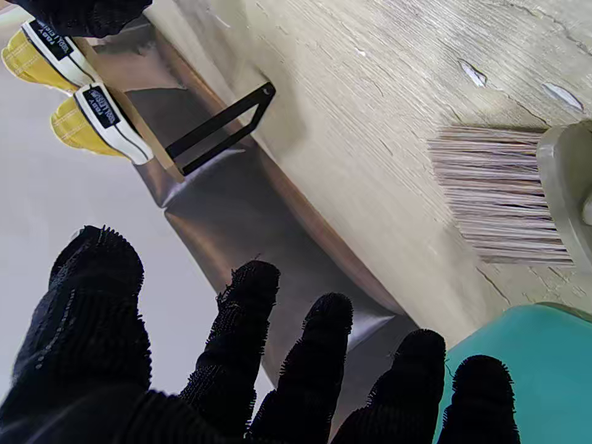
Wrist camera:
Query: Depth estimate for the spot at pixel (140, 60), please. Measure in millimetres.
Result: about 729 mm
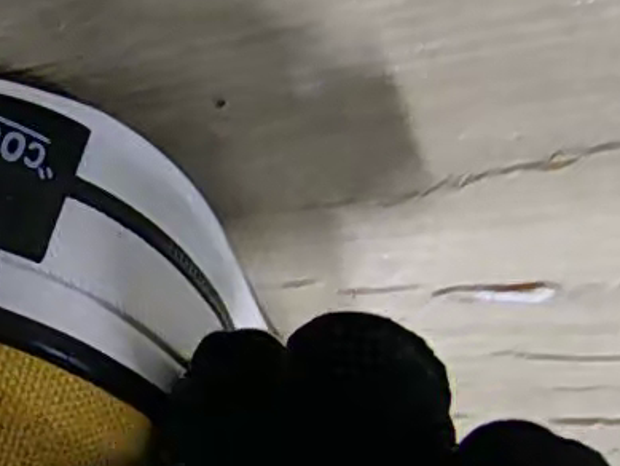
Query: Depth estimate for the spot at pixel (541, 243), please. Measure in millimetres.
Result: about 144 mm
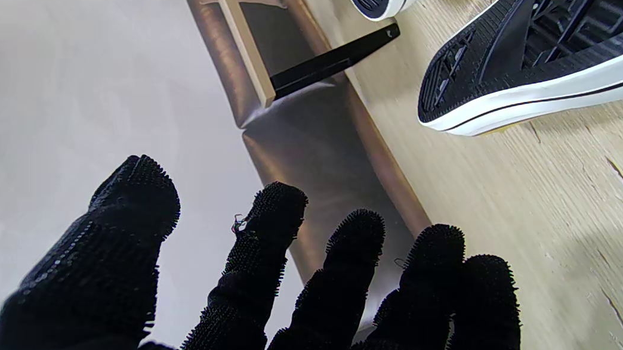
Query: Depth estimate for the spot at pixel (494, 221), please. Measure in millimetres.
Result: about 335 mm
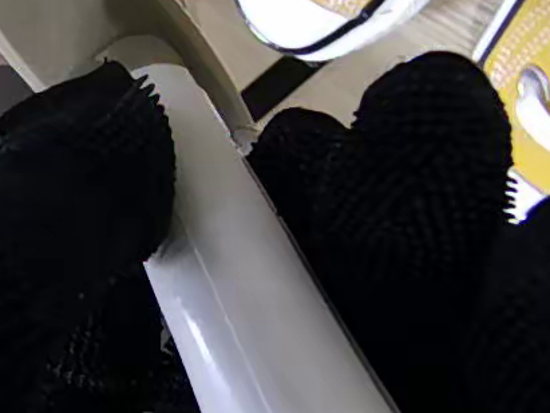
Query: Depth estimate for the spot at pixel (518, 2), please. Measure in millimetres.
Result: about 183 mm
